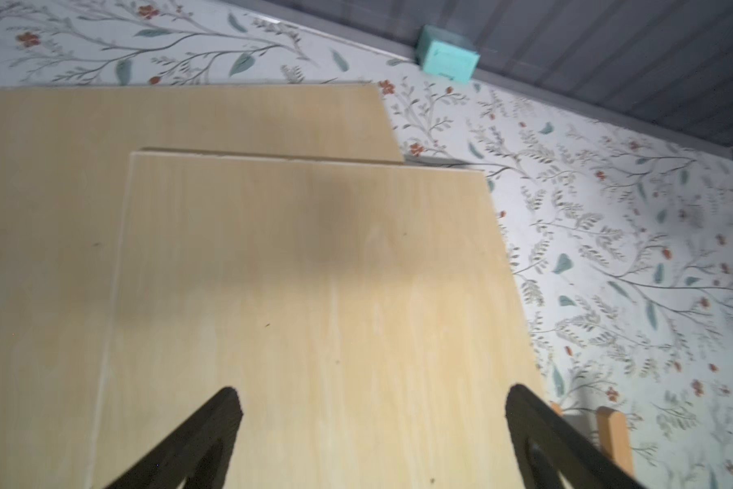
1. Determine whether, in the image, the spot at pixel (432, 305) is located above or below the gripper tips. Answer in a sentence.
In the image, the spot at pixel (432, 305) is above the gripper tips.
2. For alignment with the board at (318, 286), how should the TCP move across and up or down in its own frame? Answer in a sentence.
The in-plane displacement from the gripper axis to the board at (318, 286) amounts to 1.5 inches to the left and 1.2 inches down.
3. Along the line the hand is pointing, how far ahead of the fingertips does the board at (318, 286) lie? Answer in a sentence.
It's 4.1 inches.
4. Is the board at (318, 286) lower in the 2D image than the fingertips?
No.
